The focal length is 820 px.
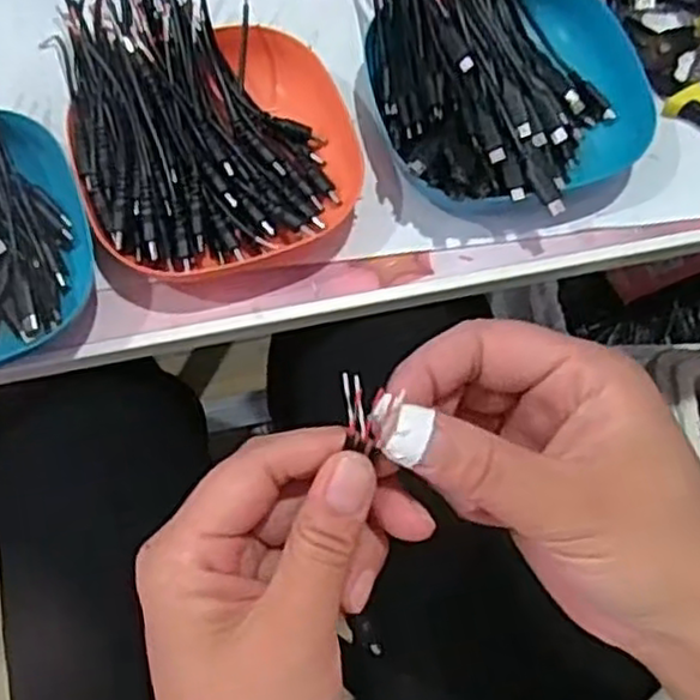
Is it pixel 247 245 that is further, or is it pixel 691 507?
pixel 247 245

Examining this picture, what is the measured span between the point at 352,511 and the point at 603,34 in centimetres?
33.0

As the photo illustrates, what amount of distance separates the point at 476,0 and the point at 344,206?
125 mm

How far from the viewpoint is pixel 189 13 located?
0.428m

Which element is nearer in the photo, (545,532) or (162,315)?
(545,532)

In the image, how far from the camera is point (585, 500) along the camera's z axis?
9.34 inches

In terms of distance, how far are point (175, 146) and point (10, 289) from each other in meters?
0.107

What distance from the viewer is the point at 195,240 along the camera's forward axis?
40.0cm

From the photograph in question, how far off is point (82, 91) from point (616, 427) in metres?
0.309

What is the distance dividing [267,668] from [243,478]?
0.054 m

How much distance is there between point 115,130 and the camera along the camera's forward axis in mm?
401

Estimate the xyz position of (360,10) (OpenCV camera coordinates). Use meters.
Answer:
(0.005, -0.196, 0.486)

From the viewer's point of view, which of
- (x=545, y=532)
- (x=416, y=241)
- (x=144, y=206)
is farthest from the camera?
(x=416, y=241)

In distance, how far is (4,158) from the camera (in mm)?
407

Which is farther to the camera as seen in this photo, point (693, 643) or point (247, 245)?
point (247, 245)

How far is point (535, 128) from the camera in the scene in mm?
421

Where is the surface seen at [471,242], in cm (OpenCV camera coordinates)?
(6.2, -5.5, 43.2)

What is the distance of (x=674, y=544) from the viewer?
24.3 centimetres

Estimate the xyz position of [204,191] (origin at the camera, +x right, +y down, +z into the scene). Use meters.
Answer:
(-0.072, -0.078, 0.404)

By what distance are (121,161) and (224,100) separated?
67 millimetres

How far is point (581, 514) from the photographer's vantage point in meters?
0.237

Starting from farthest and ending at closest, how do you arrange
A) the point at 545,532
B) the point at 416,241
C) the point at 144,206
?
the point at 416,241
the point at 144,206
the point at 545,532

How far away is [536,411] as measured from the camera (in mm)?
269
